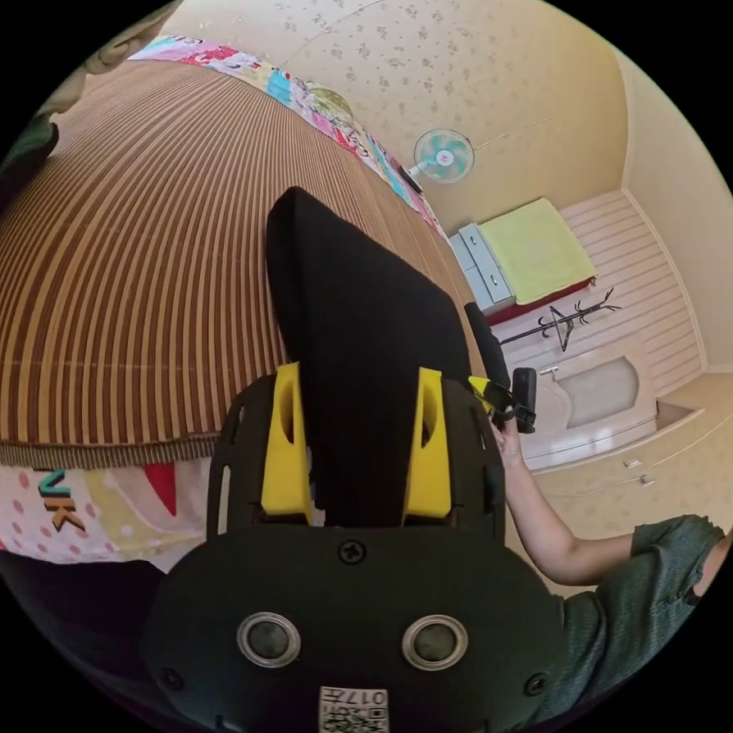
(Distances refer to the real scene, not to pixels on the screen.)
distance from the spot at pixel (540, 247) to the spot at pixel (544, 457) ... 2.88 metres
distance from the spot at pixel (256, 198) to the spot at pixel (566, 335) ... 3.60 metres
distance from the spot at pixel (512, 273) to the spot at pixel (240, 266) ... 3.21 metres
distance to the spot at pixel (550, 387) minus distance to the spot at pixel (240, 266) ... 2.42 metres
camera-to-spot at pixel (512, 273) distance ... 2.49 metres
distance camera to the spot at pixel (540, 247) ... 2.25 metres
